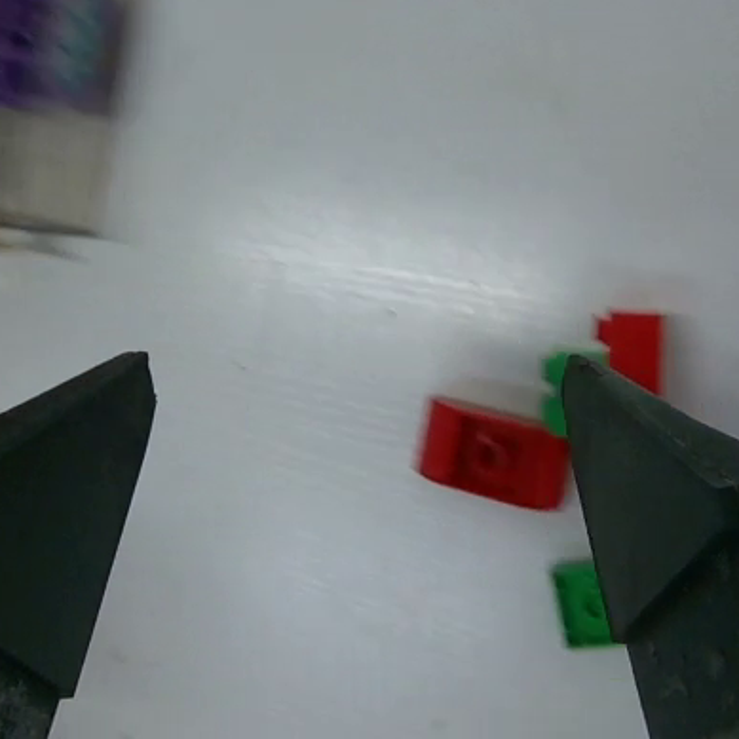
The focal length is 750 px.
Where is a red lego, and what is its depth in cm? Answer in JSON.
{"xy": [483, 453], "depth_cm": 29.5}
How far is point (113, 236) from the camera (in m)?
0.37
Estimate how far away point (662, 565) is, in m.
0.10
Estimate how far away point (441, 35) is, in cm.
32.7
